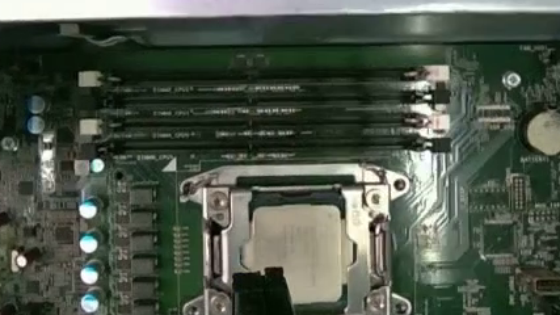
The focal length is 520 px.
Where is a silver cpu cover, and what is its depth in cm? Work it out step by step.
Location: (315, 221)
Opposite edges: (203, 246), (389, 243)
Apparent size = √((389 - 203)² + (246 - 243)²) = 186 px
Physical size ≈ 8.2 cm
Distance = focal length · physical size / apparent size = 520 · 8.2 / 186 = 22.9 cm
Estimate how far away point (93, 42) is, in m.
0.216
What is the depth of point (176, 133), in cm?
23.3
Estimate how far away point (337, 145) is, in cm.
23.3
